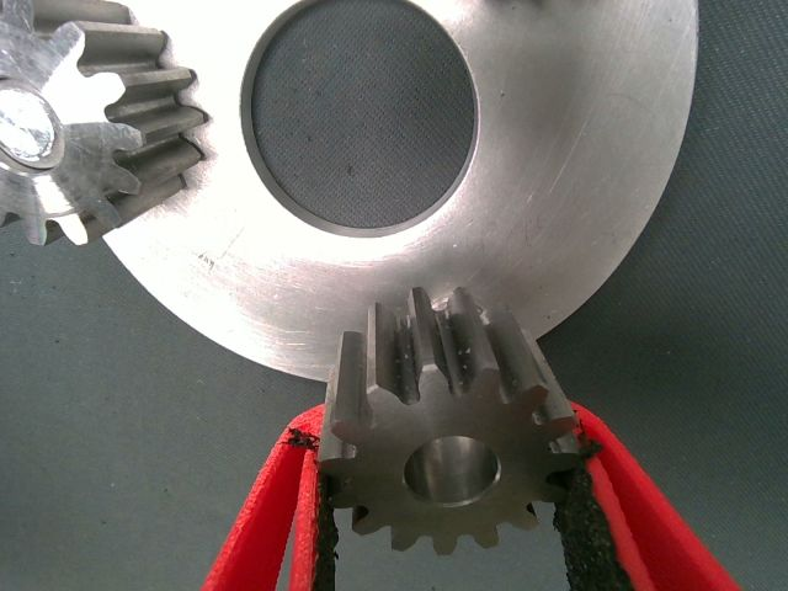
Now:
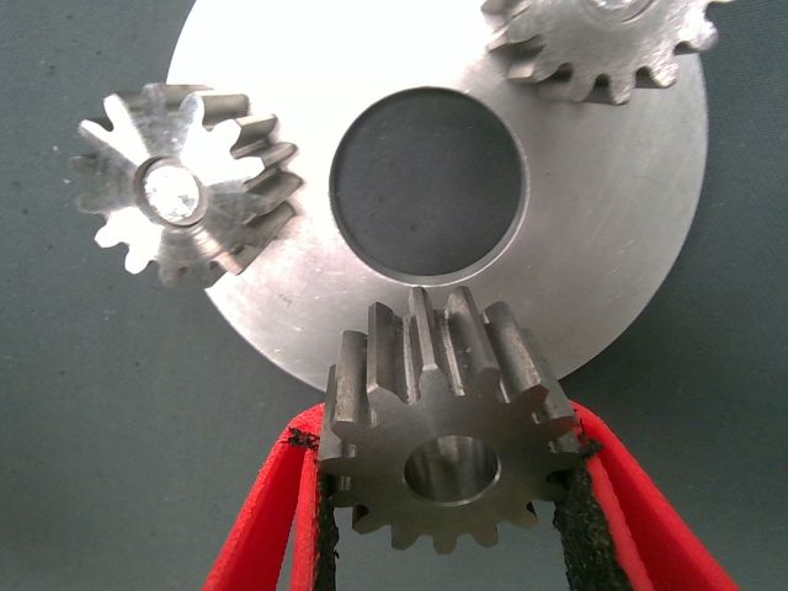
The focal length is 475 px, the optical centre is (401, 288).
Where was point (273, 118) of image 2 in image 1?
[163, 35]
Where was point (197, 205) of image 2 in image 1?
[53, 140]
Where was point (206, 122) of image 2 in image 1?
[42, 28]
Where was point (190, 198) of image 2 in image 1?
[41, 132]
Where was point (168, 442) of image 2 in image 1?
[105, 425]
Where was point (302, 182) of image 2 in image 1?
[207, 118]
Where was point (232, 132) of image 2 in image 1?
[74, 38]
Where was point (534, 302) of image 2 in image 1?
[496, 253]
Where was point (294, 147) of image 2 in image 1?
[192, 73]
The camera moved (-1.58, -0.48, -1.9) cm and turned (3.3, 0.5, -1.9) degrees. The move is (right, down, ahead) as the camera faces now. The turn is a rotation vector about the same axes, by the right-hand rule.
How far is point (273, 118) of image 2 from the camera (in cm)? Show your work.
In image 1: (163, 35)
Lens distortion: small
Corrected for the turn = (163, 35) rotated by (-3.3, -0.5, 1.9) degrees = (173, 61)
Disparity in x = 173 - 273 = -100 px
Pixels from centre = 173 - 401 = -228 px
Depth = (focal length * move right - pixels from centre * move ahead) / disparity = (475 * (-1.58) - (-228) * (-1.9)) / (-100) = (-750.5 - 433.2) / (-100) = -1183.7 / (-100) = 11.8 cm
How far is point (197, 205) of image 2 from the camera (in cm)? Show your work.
In image 1: (53, 140)
Lens distortion: small
Corrected for the turn = (53, 140) rotated by (-3.3, -0.5, 1.9) degrees = (57, 157)
Disparity in x = 57 - 197 = -140 px
Pixels from centre = 57 - 401 = -344 px
Depth = (focal length * move right - pixels from centre * move ahead) / disparity = (475 * (-1.58) - (-344) * (-1.9)) / (-140) = (-750.5 - 653.6) / (-140) = -1404.1 / (-140) = 10.0 cm
